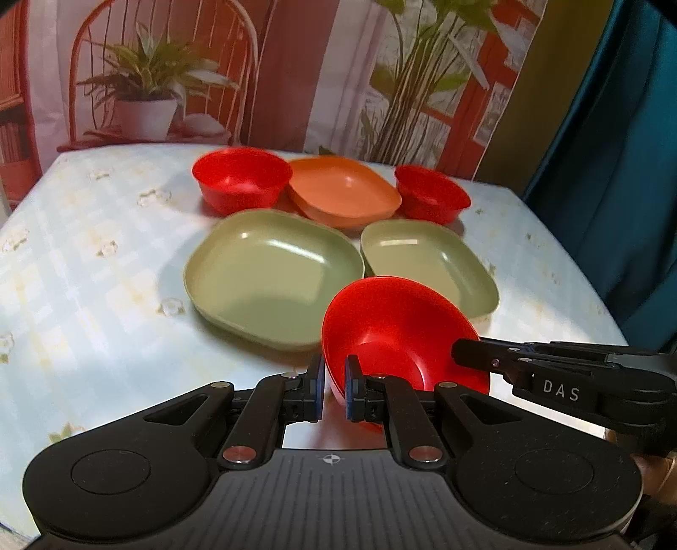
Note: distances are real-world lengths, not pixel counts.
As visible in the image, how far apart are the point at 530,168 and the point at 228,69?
2.619ft

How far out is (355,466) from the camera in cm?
5.7

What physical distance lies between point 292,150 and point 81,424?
59.9 centimetres

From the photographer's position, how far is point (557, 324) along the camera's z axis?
35.8 cm

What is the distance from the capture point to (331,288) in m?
0.309

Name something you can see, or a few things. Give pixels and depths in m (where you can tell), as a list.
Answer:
- dark teal curtain (614,169)
- orange plate (343,191): 0.438 m
- smaller green plate (427,262): 0.370 m
- large green plate (271,275): 0.303 m
- table (85,262): 0.260 m
- red bowl (398,334): 0.232 m

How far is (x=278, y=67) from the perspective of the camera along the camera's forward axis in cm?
47.3

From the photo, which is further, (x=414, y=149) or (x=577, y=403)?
(x=414, y=149)

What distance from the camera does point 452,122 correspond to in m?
0.571

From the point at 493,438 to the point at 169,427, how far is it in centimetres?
7.7

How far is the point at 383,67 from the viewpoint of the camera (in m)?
0.488

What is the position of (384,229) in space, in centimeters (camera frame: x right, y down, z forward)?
(6.1, -6.5, 36.0)

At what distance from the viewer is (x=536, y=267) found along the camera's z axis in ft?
1.455

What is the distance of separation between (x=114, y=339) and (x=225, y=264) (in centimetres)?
12.9

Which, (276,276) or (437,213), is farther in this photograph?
(437,213)

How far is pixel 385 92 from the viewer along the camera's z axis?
0.525 m

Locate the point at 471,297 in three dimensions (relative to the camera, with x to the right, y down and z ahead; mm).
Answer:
(161, 14, 340)

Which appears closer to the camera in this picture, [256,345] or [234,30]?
[256,345]
